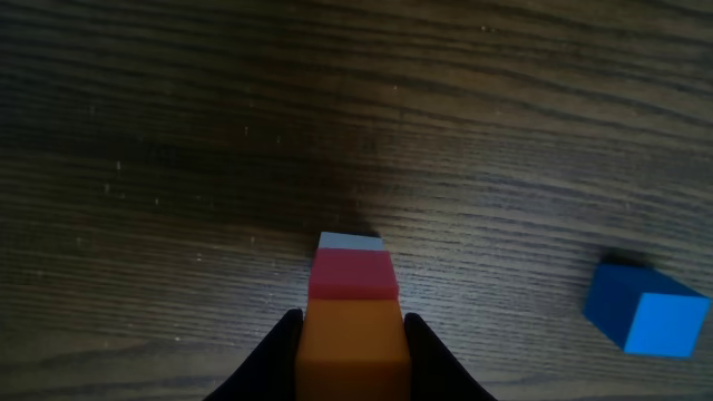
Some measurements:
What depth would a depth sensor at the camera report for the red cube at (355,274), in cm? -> 11.1 cm
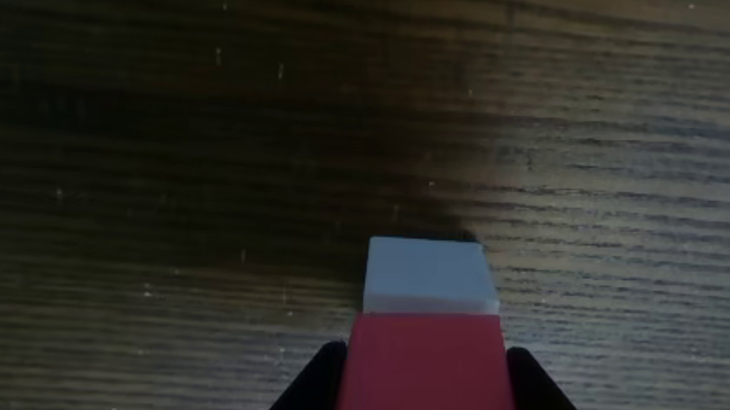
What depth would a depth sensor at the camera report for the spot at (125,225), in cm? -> 13.3 cm
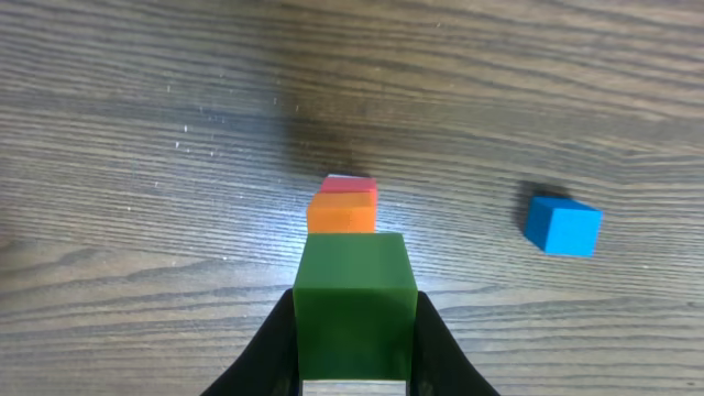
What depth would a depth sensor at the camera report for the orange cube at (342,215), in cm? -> 14.3 cm
